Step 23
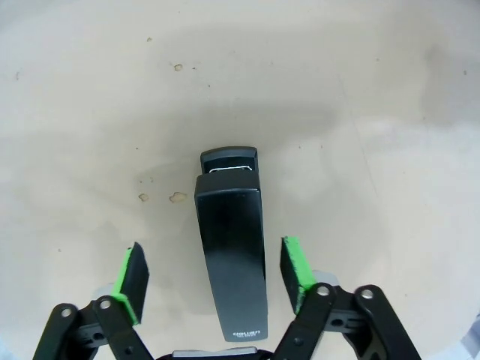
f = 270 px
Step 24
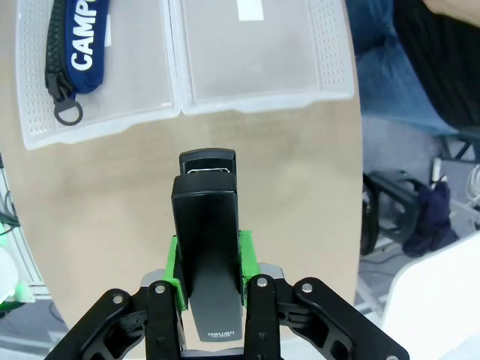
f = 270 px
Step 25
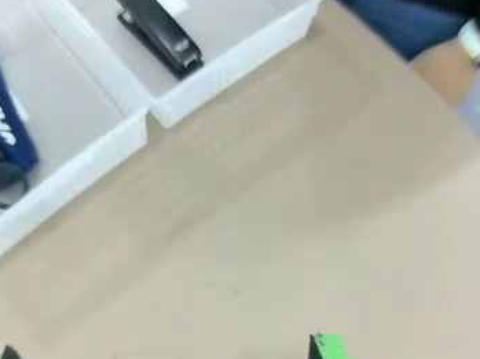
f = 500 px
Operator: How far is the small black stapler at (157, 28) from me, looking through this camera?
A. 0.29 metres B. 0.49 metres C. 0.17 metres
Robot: B.
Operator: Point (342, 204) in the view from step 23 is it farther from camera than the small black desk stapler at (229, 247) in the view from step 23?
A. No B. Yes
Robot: B.
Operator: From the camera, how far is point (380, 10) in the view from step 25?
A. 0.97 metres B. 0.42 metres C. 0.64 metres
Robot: C.
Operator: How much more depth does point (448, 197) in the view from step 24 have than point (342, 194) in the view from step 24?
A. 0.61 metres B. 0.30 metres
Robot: A.
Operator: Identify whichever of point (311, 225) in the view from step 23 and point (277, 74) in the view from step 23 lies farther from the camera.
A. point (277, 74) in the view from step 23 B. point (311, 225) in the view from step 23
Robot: B.
